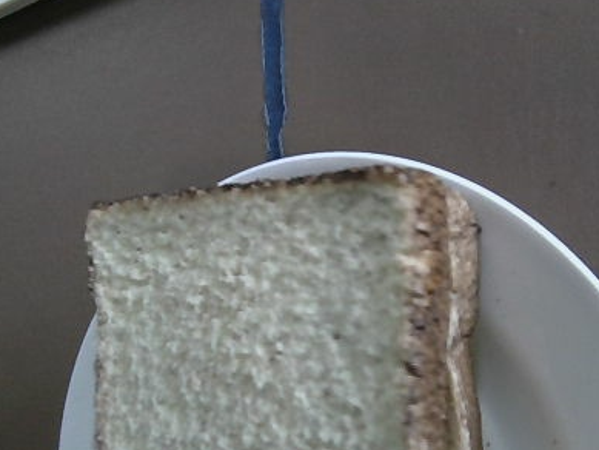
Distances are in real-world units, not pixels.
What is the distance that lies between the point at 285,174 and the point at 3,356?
0.186m

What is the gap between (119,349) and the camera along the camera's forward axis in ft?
0.648

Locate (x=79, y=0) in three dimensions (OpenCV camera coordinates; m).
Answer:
(-0.098, -0.100, 0.327)

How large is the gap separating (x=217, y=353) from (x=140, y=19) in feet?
0.581

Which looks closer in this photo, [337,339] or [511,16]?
[337,339]

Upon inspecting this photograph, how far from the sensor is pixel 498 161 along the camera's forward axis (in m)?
0.214

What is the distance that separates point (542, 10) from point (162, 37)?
152 millimetres

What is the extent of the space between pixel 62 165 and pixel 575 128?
21.5cm

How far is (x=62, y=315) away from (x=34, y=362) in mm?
26

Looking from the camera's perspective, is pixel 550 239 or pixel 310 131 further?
pixel 310 131

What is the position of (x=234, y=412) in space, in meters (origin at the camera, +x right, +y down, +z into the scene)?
(-0.016, 0.047, 0.176)

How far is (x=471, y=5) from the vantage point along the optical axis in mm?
227

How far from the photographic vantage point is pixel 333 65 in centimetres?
25.1

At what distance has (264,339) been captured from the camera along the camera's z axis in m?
0.174

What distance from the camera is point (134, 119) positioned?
0.298 m

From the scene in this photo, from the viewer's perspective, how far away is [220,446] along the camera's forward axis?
17.7cm

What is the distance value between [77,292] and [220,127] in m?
0.096

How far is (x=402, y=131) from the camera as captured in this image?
233mm

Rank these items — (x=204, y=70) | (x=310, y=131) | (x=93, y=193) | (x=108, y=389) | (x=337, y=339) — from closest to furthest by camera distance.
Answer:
(x=337, y=339), (x=108, y=389), (x=310, y=131), (x=204, y=70), (x=93, y=193)

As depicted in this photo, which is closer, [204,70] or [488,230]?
[488,230]

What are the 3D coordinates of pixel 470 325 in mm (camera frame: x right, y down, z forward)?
(44, 26, 182)

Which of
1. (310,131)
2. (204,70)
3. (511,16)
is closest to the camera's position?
(511,16)

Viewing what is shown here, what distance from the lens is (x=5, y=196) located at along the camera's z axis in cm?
33.5
